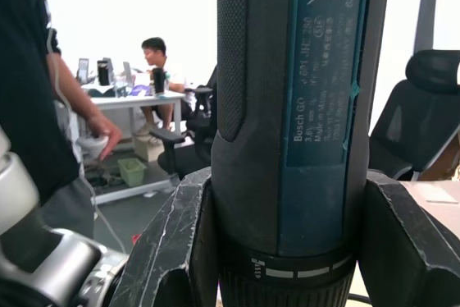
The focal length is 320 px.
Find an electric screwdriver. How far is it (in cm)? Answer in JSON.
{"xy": [296, 82], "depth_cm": 6.0}
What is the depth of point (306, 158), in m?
0.064
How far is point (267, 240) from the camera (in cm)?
7.0
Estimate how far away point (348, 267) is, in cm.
8.0
